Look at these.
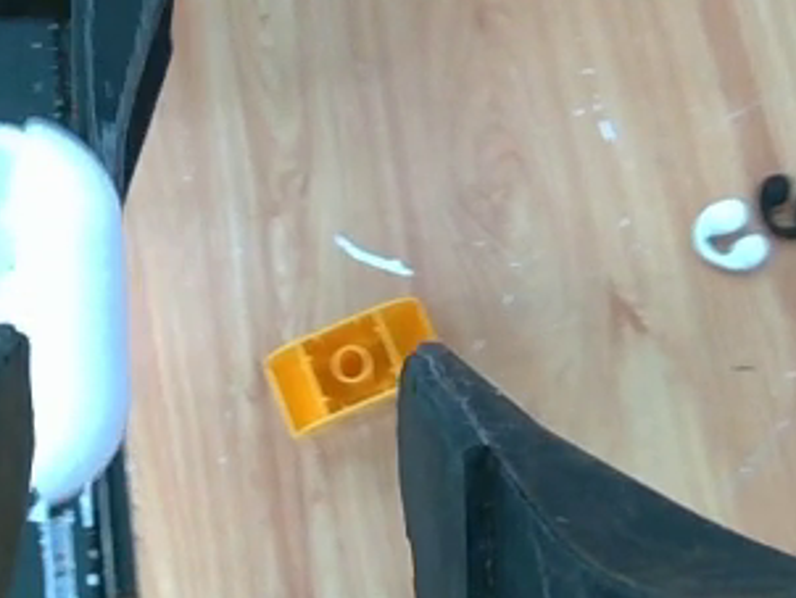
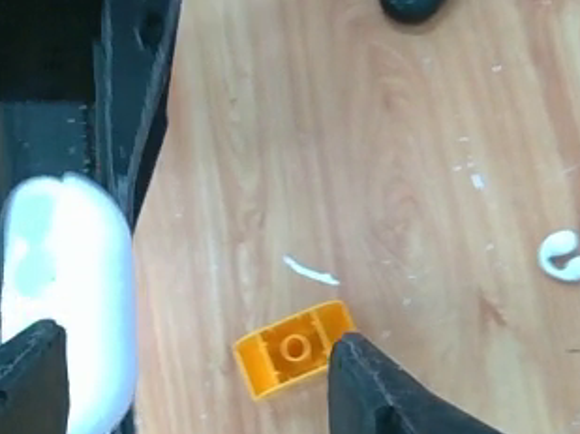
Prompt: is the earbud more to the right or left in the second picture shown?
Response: Right

